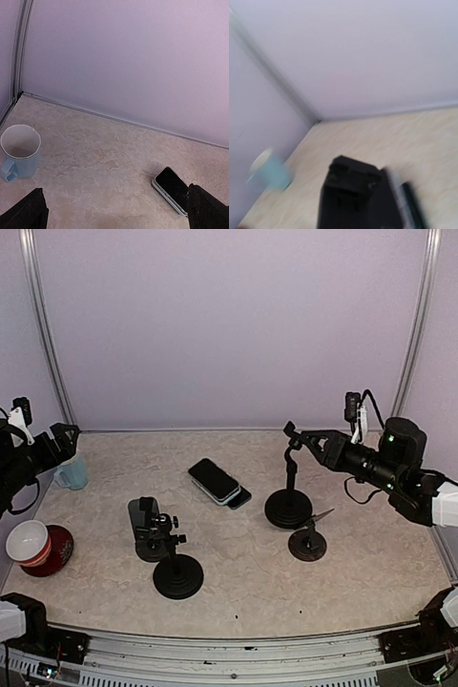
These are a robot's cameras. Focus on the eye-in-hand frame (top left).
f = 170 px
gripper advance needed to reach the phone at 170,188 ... 22.9 cm
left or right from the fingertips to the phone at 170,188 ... right
